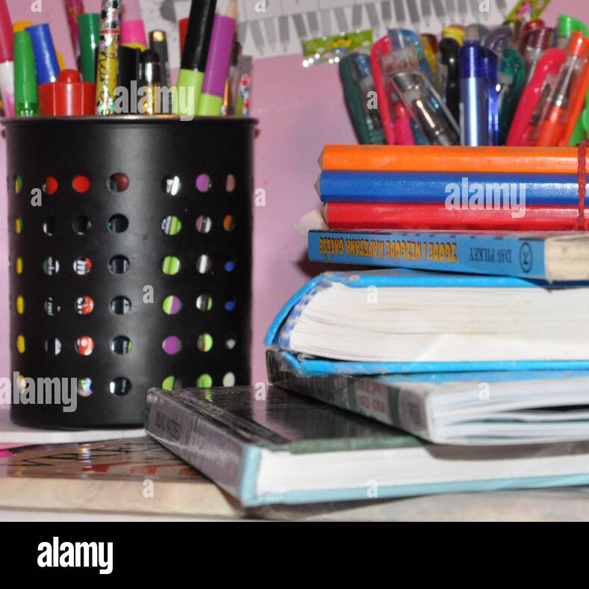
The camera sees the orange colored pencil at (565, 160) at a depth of 57.2 cm.
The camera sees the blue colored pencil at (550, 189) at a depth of 57.0 cm.
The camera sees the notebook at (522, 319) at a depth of 52.2 cm.
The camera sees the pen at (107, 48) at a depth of 64.2 cm.
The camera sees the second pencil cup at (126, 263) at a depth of 63.0 cm.
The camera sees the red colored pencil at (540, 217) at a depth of 57.3 cm.
